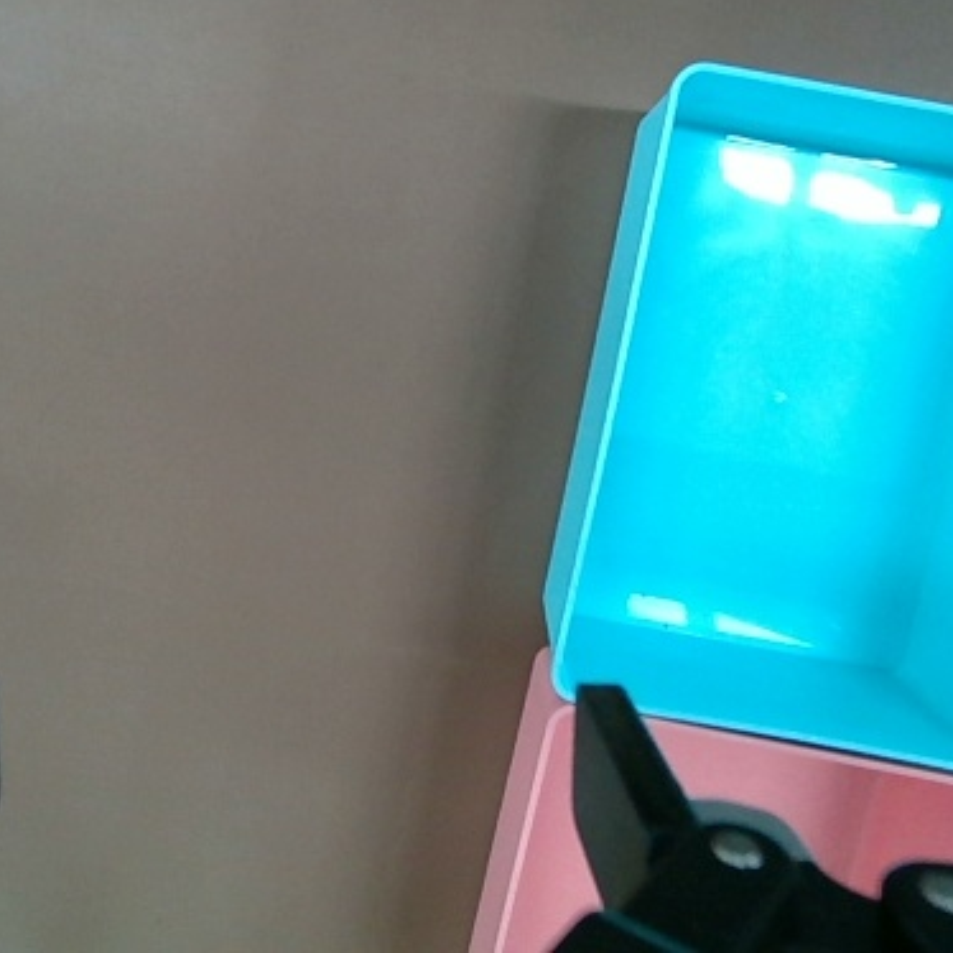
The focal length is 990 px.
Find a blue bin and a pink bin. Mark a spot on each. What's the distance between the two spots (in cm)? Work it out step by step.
Blue bin: at (875, 296), depth: about 57.0 cm
Pink bin: at (865, 814), depth: about 59.9 cm
Offset across the image: about 31.6 cm
Depth offset = 59.9 - 57.0 = 2.9 cm
Total distance = sqrt(offset across the image^2 + depth offset^2) = sqrt(31.6^2 + 2.9^2) = 31.7 cm
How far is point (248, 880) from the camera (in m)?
0.619
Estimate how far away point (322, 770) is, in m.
0.610
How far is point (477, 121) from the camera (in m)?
0.565
